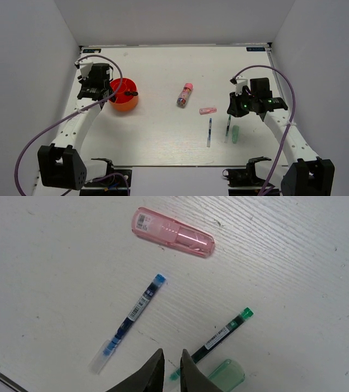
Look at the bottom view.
How far away from the fingertips is the blue pen at column 127, row 324? Tell me briefly. -> 0.135 m.
Determine the left-right offset of the pale-green cap at column 227, row 375 from the fingertips. Tell me briefly. -> Looks like 0.052 m to the right.
Where is the green pen at column 217, row 337 left-right relative to the gripper fingers, and how far? Tell me briefly. -> 0.041 m to the right to line up with the green pen at column 217, row 337.
What distance lies between the pink eraser at column 173, row 232 and the tips of the gripper? Tell me briefly. -> 0.142 m in a straight line.
